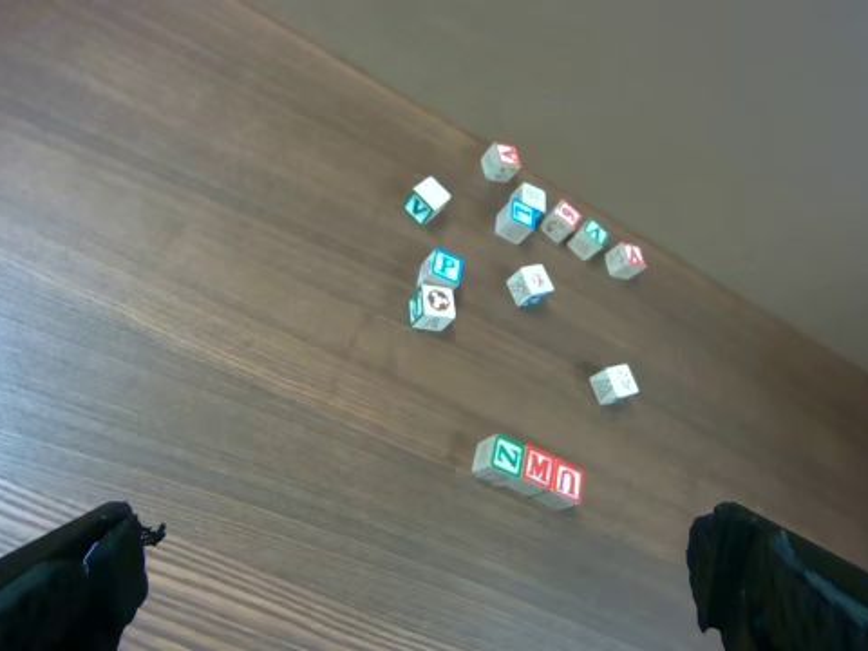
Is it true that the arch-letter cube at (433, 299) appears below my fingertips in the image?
no
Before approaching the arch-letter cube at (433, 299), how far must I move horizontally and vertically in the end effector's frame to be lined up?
right: 5 mm, down: 130 mm
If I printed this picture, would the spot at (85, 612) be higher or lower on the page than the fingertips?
lower
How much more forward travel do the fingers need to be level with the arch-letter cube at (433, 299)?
~397 mm
